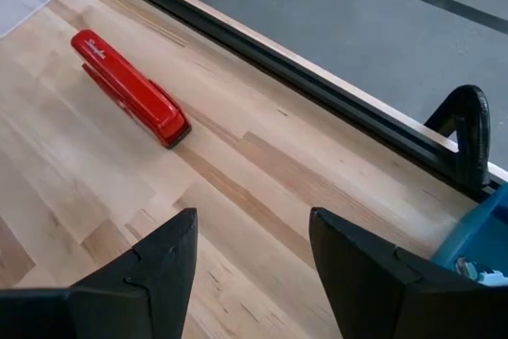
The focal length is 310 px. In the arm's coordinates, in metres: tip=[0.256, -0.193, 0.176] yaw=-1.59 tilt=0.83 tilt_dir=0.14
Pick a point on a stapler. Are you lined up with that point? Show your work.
Stapler: pixel (142, 99)
Where the gripper would land, going straight down: (276, 280)
Error right in the image ≈ -0.123 m
Error up in the image ≈ 0.171 m
Image right, in the arm's axes = (cos(yaw), sin(yaw)) = (cos(-1.59), sin(-1.59)) = (-0.019, -1.000)
Image up, in the arm's axes = (-sin(yaw), cos(yaw)) = (1.000, -0.019)
Move = error right · image right + error up · image up = -0.123 · (-0.019, -1.000) + 0.171 · (1.000, -0.019) = (0.173, 0.120) m
New position = tip + move = (0.256, -0.193) + (0.173, 0.120) = (0.429, -0.073) m
Length of the move = √(0.173² + 0.120²) = 0.211 m
Lined up (within 0.02 m)? 0.211 ≥ 0.02, so no
